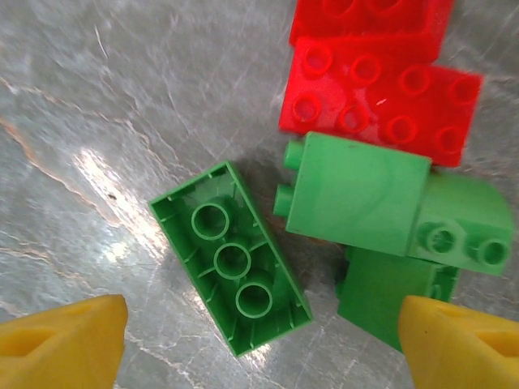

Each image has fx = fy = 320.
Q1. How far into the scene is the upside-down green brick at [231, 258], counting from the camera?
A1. 12.1 centimetres

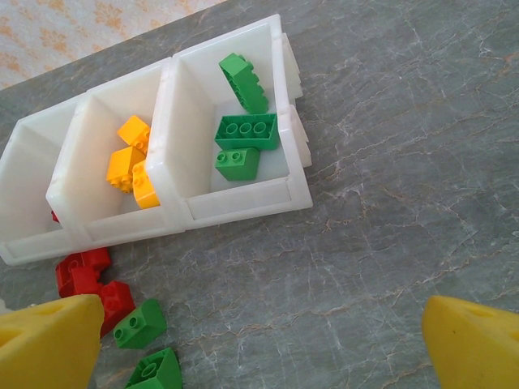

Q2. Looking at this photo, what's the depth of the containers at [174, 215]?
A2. 28.4 centimetres

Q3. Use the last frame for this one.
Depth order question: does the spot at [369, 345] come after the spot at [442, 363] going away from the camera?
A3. yes

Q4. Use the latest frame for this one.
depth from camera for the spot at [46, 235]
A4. 33.6 centimetres

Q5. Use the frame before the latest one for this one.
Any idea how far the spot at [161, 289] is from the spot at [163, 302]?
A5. 0.6 centimetres

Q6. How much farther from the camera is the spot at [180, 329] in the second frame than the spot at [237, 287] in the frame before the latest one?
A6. 15.2 centimetres

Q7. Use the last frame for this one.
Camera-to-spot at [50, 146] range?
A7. 42.3 centimetres

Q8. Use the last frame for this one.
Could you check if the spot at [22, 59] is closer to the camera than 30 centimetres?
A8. no

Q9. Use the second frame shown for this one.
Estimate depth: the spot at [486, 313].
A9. 7.9 centimetres

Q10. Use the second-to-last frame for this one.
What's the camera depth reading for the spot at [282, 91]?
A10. 12.5 centimetres

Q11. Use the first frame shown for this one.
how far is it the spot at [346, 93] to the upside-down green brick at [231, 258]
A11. 7.2 centimetres

